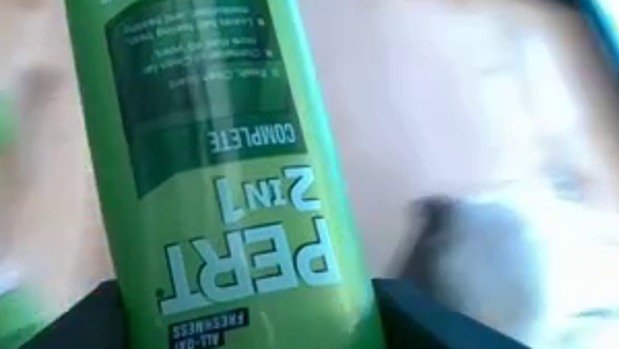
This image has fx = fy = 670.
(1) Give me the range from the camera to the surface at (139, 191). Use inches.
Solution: 3.7 in.
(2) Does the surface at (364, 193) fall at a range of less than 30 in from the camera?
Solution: Yes.
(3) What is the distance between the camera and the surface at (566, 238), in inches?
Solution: 9.9 in.
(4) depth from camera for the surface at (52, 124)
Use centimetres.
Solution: 29.6 cm.
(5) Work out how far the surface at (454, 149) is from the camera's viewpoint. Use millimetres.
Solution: 414 mm.
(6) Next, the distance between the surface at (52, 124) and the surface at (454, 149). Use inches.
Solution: 9.2 in.
